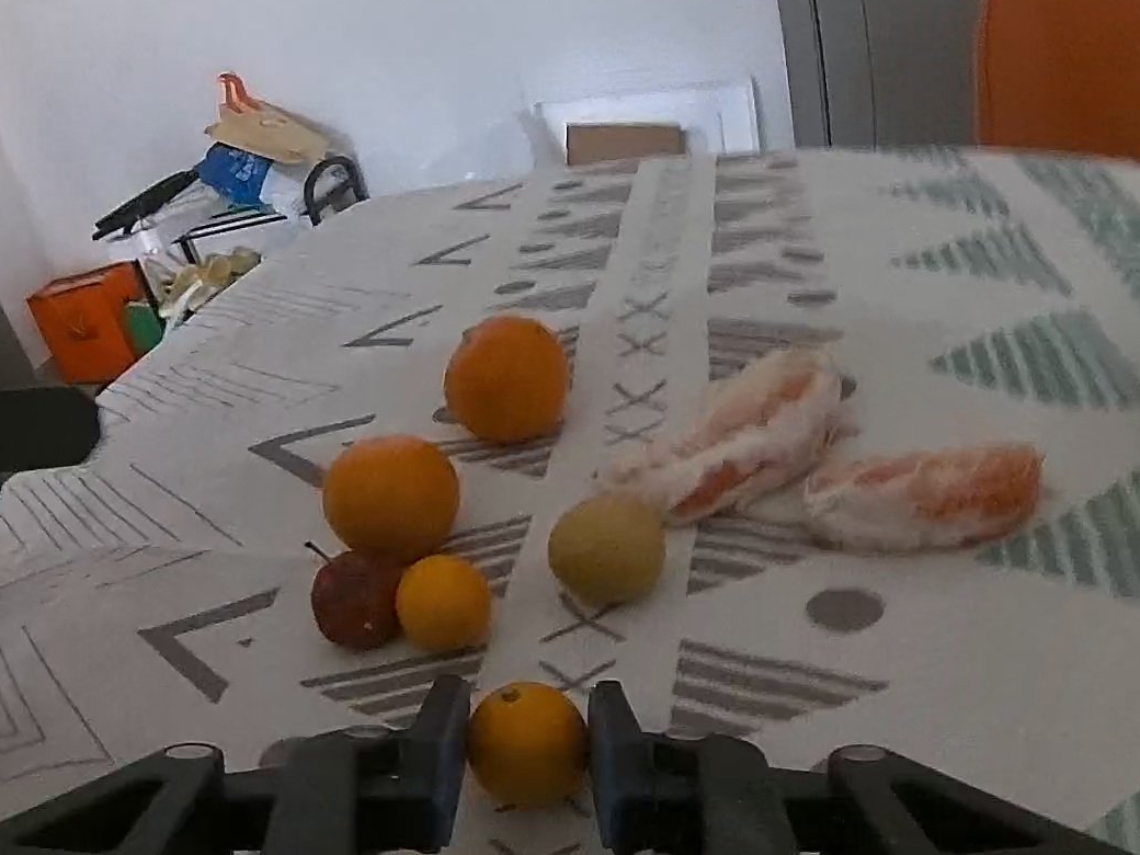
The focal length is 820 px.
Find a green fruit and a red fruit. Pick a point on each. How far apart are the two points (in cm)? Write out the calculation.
Green fruit: pixel (605, 548), depth ≈ 19.6 cm
Red fruit: pixel (353, 600), depth ≈ 20.5 cm
Gap across the image ≈ 6.5 cm
Depth gap = 20.5 - 19.6 = 0.9 cm
Total distance = √(gap across the image² + depth gap²) = √(6.5² + 0.9²) = 6.6 cm
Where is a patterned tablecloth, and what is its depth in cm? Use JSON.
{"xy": [1005, 654], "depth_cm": 16.3}
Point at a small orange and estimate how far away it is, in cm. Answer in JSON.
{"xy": [525, 742], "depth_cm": 12.0}
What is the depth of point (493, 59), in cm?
158.6
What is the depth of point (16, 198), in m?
2.152
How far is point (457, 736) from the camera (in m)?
0.111
